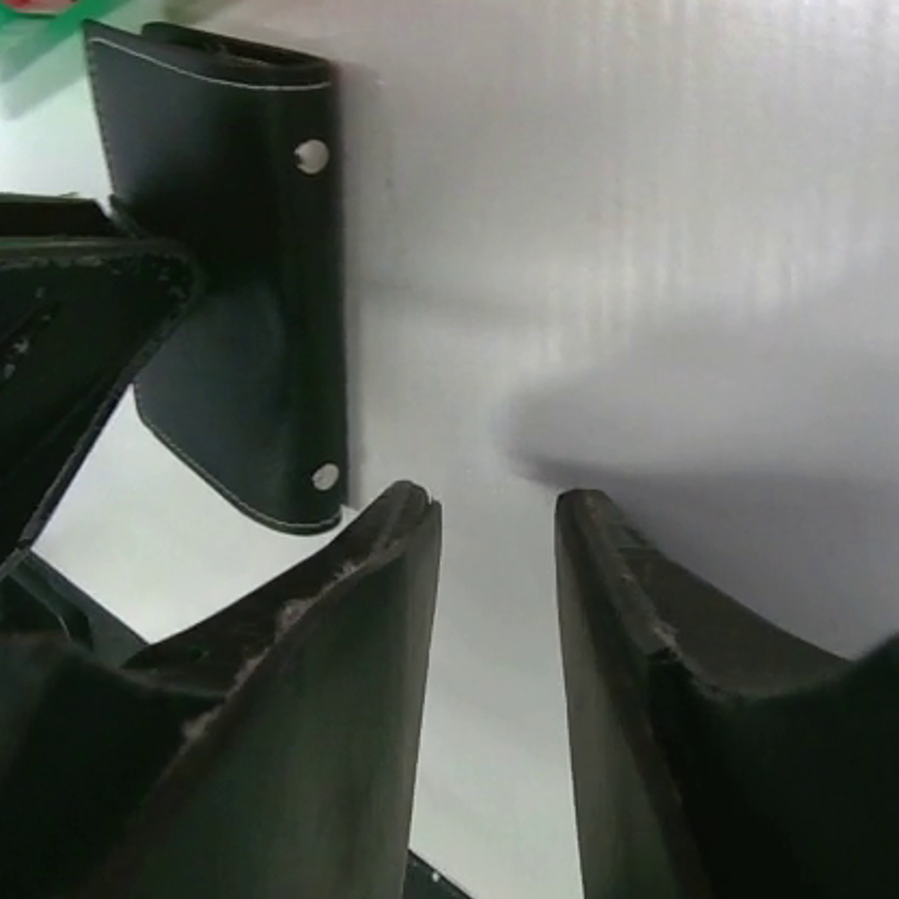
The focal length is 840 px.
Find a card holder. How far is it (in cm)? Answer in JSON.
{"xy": [220, 126], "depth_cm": 15.7}
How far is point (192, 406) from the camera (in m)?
0.210
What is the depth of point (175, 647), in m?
0.073
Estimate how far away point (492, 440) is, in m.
0.162
